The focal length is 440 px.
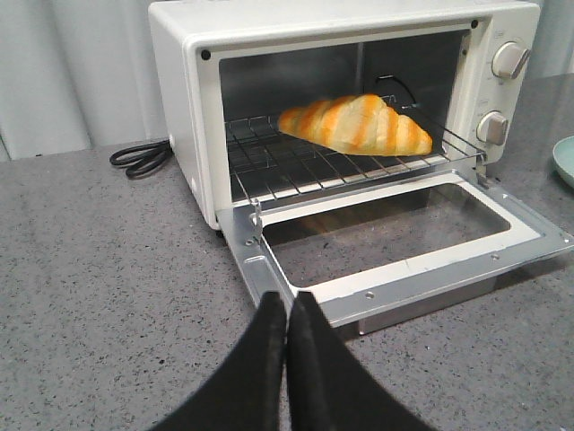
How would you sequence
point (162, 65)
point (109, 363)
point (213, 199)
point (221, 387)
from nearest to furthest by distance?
1. point (221, 387)
2. point (109, 363)
3. point (213, 199)
4. point (162, 65)

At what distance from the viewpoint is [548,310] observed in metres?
0.36

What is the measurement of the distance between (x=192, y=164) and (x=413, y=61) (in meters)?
0.30

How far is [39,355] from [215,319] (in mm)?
132

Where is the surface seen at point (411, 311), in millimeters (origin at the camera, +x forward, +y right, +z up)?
(350, 97, -89)

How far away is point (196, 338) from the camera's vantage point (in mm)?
345

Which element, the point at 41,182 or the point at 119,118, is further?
the point at 119,118

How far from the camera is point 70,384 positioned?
1.030 ft

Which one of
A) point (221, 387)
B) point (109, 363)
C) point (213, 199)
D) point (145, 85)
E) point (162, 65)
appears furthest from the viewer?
point (145, 85)

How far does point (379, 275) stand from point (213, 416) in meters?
0.31

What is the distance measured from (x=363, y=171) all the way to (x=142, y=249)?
243mm

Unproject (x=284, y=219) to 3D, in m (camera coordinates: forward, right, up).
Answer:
(0.417, -0.003, -0.021)

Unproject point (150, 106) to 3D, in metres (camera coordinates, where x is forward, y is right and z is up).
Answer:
(0.640, -0.198, 0.131)

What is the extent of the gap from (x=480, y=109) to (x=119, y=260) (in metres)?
0.40

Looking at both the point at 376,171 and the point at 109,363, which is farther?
the point at 376,171

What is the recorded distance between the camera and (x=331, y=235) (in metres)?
0.45

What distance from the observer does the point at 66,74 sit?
0.58m

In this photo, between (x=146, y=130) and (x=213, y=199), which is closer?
(x=213, y=199)

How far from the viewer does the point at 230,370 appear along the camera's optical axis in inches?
2.99

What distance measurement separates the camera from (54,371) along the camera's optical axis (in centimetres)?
32.3

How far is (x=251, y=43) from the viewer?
0.35 metres

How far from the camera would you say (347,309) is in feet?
1.06

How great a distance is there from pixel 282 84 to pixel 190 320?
368 millimetres
